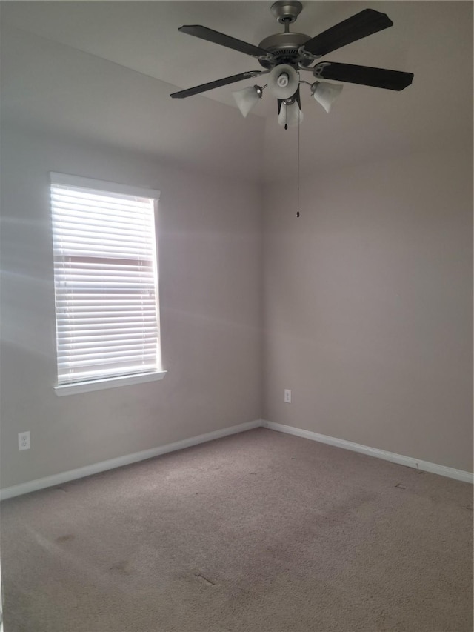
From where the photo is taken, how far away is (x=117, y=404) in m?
3.58

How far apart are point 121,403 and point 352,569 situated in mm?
2078

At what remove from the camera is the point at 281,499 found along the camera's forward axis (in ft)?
10.00

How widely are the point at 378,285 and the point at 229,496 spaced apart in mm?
2037

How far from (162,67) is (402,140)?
184 cm

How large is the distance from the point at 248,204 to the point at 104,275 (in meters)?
1.72

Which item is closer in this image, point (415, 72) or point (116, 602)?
point (116, 602)

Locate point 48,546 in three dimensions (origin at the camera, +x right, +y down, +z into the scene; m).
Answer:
(-1.04, 1.27, 2.49)

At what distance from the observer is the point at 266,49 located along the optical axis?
2.06 metres

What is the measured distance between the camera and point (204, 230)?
4.16 m

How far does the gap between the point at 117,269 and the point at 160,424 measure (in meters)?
1.36

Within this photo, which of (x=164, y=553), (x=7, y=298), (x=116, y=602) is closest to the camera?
(x=116, y=602)

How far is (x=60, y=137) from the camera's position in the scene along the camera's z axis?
3.20 meters

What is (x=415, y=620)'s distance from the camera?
1.96m

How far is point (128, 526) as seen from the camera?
2699 mm

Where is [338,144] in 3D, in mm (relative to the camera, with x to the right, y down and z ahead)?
(828, -1401, 3705)

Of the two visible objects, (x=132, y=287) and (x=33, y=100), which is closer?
(x=33, y=100)

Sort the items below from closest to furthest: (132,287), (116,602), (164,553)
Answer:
(116,602)
(164,553)
(132,287)

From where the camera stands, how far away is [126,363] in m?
3.69

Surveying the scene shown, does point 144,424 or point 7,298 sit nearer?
point 7,298

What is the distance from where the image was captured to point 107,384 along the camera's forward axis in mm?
3502

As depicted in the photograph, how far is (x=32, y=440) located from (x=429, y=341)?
9.84 feet

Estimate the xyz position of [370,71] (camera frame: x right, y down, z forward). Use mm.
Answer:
(589, -1077, 1993)
